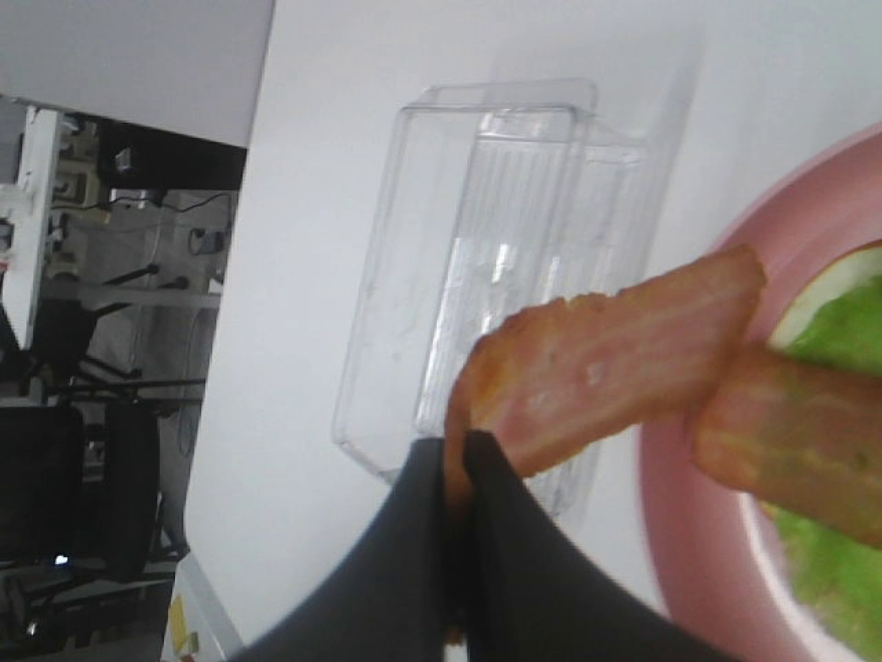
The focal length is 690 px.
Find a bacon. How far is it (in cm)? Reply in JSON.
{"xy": [788, 433], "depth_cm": 20.7}
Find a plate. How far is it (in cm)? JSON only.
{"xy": [714, 555], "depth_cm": 23.9}
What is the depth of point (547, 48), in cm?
34.7
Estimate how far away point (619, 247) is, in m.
0.299
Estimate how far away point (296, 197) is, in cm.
56.4
